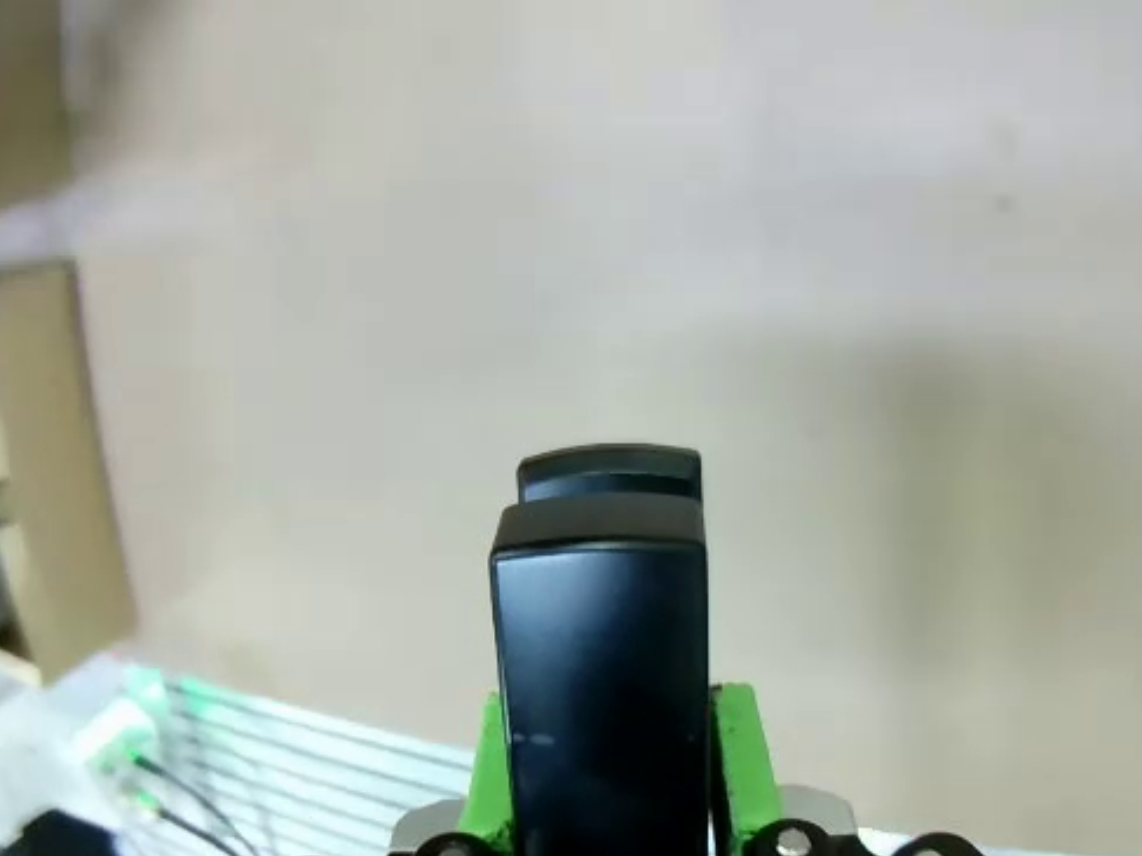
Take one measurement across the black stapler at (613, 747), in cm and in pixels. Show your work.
Actual size ~ 2.7 cm
Endpoints: (507, 754), (706, 742)
Apparent size = sqrt((706 - 507)**2 + (754 - 742)**2) = 199 px
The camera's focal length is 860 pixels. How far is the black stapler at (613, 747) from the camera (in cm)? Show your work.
Distance = focal length * actual size / apparent size = 860 * 2.7 / 199 = 11.7 cm
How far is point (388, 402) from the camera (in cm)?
36.5
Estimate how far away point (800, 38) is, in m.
0.25
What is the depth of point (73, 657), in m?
0.45
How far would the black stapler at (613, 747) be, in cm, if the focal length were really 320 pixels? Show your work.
Distance = focal length * actual size / apparent size = 320 * 2.7 / 199 = 4.3 cm
